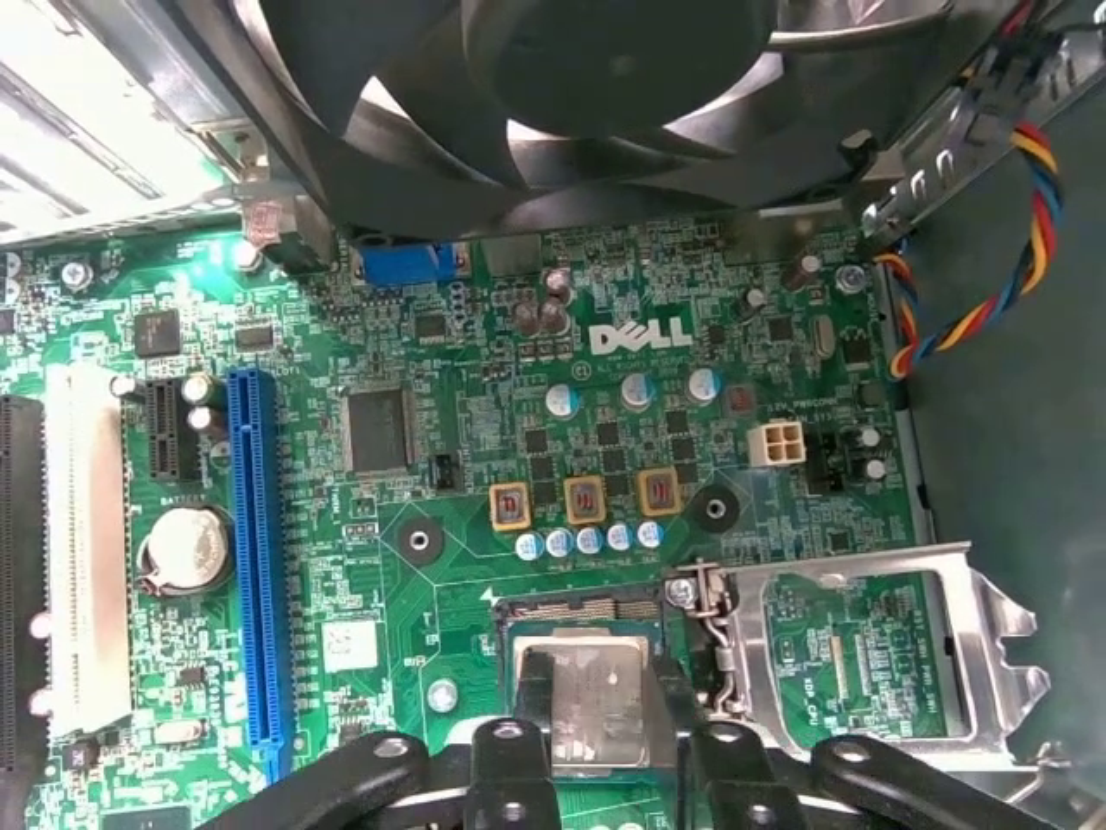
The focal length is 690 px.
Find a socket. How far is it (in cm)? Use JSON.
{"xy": [579, 609], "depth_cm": 16.5}
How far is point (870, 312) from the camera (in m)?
0.177
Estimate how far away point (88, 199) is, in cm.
16.1
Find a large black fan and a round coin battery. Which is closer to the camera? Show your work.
Large black fan: at (571, 87), depth ≈ 8.5 cm
Round coin battery: at (184, 549), depth ≈ 16.4 cm
Depths: 8.5 < 16.4
Closer: large black fan
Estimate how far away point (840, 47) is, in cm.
9.8
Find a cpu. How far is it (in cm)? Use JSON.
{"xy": [591, 692], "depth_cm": 15.7}
